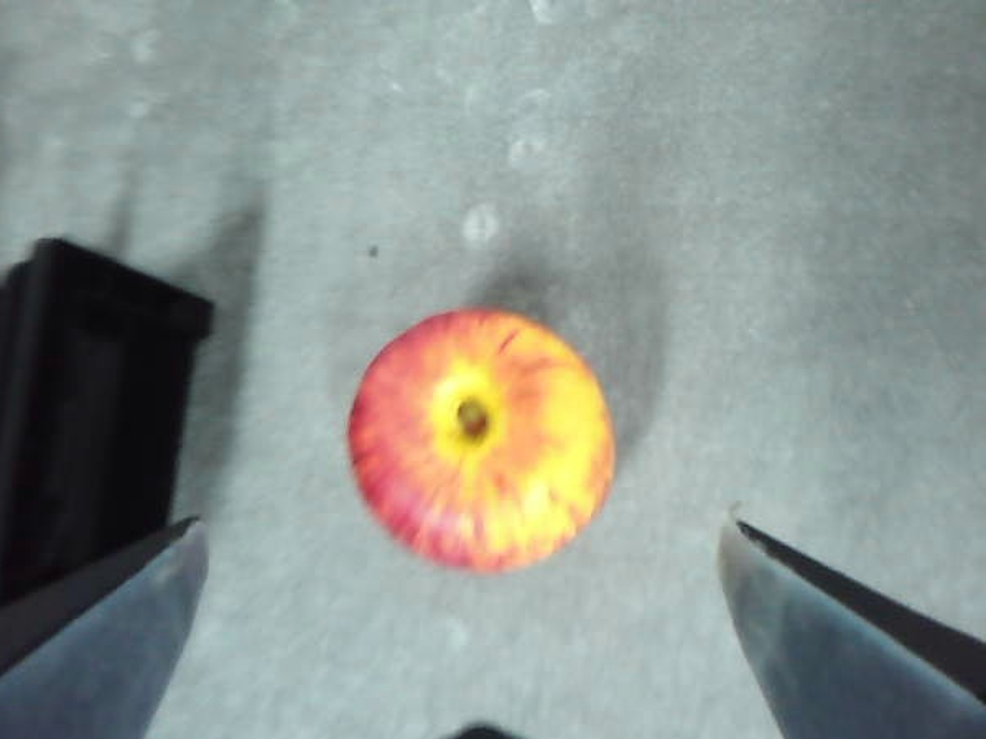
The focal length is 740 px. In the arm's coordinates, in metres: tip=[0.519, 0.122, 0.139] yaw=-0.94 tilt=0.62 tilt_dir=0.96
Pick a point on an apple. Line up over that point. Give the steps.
Apple: at (483, 440)
Going straight down, the gripper lands at: (513, 540)
Error right in the picture ~ -0.006 m
Error up in the picture ~ 0.023 m
Picture right, in the arm's axes = (cos(yaw), sin(yaw)) = (cos(-0.94), sin(-0.94)) = (0.590, -0.808)
Picture up, in the arm's axes = (-sin(yaw), cos(yaw)) = (0.808, 0.590)
Move = error right * picture right + error up * picture up = -0.006 * (0.590, -0.808) + 0.023 * (0.808, 0.590) = (0.015, 0.018) m
New position = tip + move = (0.519, 0.122) + (0.015, 0.018) = (0.534, 0.140) m
Length of the move = sqrt(0.015**2 + 0.018**2) = 0.023 m
Already lined up (within 0.02 m)? 0.023 >= 0.02, so no
